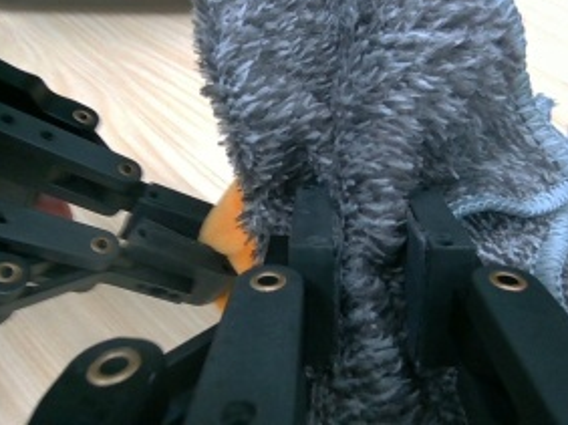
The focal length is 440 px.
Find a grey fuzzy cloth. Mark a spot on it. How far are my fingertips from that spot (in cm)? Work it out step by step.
Where the fingertips would meet: pixel (358, 208), depth ~ 11.2 cm
Grey fuzzy cloth: pixel (361, 43), depth ~ 9.0 cm
Forward = object depth - fingertip depth = 9.0 - 11.2 = -2.2 cm
Right of the fingertips ~ -0.1 cm
Down from the fingertips ~ -3.5 cm
Distance = sqrt(forward**2 + right**2 + down**2) = sqrt((-2.2)**2 + (-0.1)**2 + (-3.5)**2) = 4.1 cm
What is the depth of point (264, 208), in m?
0.097
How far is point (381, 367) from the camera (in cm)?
8.2
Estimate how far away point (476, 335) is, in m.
0.068
